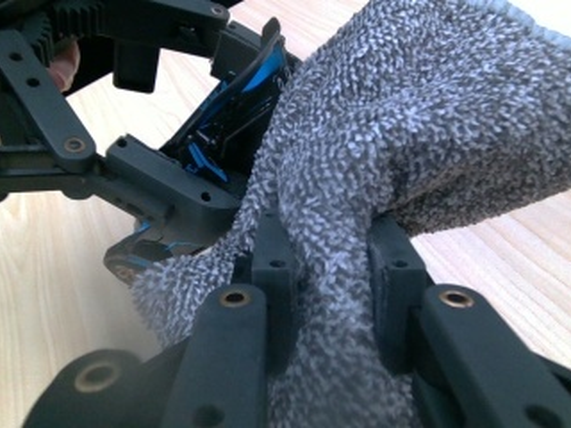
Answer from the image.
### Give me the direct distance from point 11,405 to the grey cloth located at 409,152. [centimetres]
Roughly 28.4 cm.

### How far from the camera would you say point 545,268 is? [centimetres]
About 20.7 cm.

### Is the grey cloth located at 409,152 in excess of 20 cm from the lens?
no

